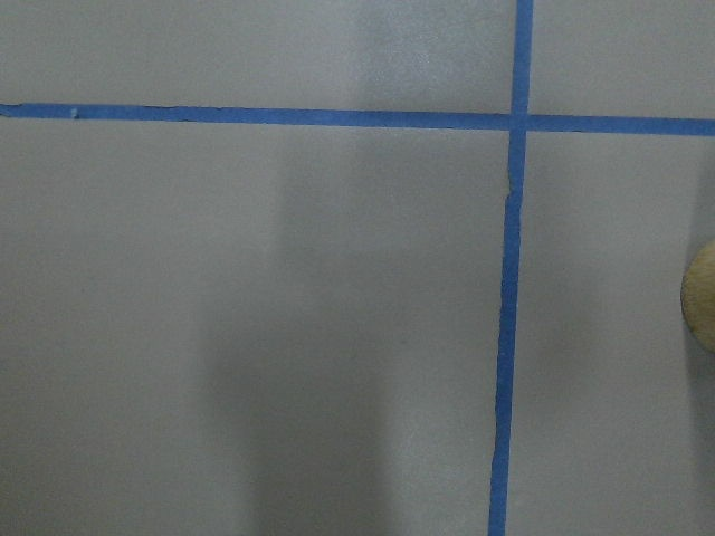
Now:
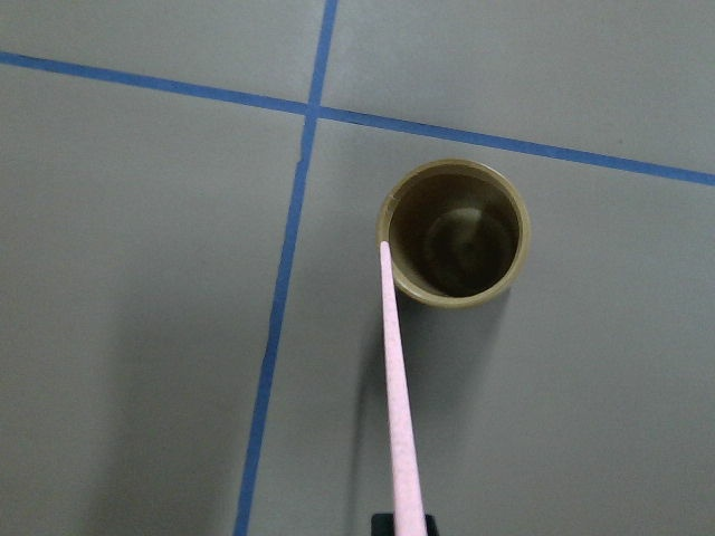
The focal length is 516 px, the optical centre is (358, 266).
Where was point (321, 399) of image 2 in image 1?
[572, 500]
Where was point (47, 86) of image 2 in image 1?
[181, 141]
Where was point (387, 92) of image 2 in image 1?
[617, 80]
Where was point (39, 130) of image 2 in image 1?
[182, 198]
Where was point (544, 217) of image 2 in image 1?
out of view
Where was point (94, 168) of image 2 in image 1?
[253, 237]
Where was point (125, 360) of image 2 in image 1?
[327, 467]
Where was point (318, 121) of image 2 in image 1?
[528, 135]
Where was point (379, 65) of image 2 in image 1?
[602, 43]
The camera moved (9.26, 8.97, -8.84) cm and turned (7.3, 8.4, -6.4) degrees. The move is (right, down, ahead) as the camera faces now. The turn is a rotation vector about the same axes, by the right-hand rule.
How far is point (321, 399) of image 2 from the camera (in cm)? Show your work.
In image 1: (572, 500)
Lens distortion: small
With the camera's turn undone = (572, 500) rotated by (-7.3, -8.4, 6.4) degrees = (468, 591)
Shift in y = 591 - 399 = 192 px
Pixels from centre = 591 - 266 = 325 px
Depth = (focal length * move down - pixels from centre * move ahead) / shift = (516 * 8.97 - 325 * (-8.84)) / 192 = (4628.52 - (-2873)) / 192 = 7501.52 / 192 = 39.1 cm
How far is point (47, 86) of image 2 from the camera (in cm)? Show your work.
In image 1: (181, 141)
Lens distortion: small
With the camera's turn undone = (181, 141) rotated by (-7.3, -8.4, 6.4) degrees = (110, 180)
Shift in y = 180 - 86 = 94 px
Pixels from centre = 180 - 266 = -86 px
Depth = (focal length * move down - pixels from centre * move ahead) / shift = (516 * 8.97 - (-86) * (-8.84)) / 94 = (4628.52 - 760.24) / 94 = 3868.28 / 94 = 41.2 cm
